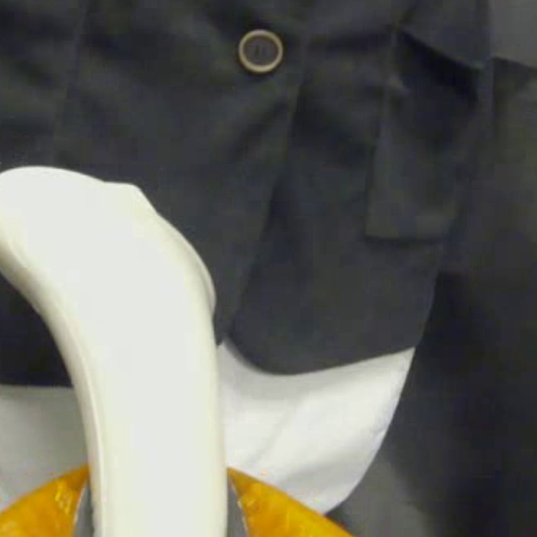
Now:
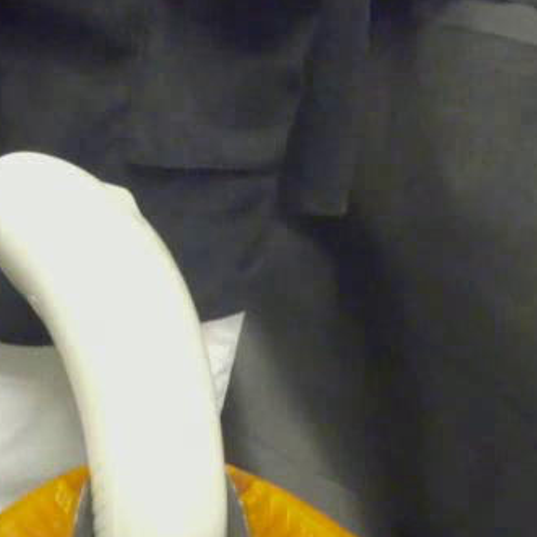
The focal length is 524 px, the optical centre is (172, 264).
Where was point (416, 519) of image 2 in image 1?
[488, 517]
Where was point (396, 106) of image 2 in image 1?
[485, 171]
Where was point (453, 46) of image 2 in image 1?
[533, 119]
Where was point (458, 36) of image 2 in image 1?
[536, 111]
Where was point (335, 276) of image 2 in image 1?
[430, 317]
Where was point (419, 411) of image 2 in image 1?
[506, 427]
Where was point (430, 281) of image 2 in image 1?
[515, 318]
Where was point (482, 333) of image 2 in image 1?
out of view
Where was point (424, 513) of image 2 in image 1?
[508, 515]
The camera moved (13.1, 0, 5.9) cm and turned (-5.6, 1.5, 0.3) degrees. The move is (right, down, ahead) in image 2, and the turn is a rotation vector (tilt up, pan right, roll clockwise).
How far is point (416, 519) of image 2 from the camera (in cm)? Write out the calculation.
Same point in image 1: (488, 517)
Lens distortion: too large to triangulate
Depth ≈ 44.5 cm
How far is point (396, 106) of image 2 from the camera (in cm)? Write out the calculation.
Same point in image 1: (485, 171)
Lens distortion: too large to triangulate
Depth ≈ 46.1 cm
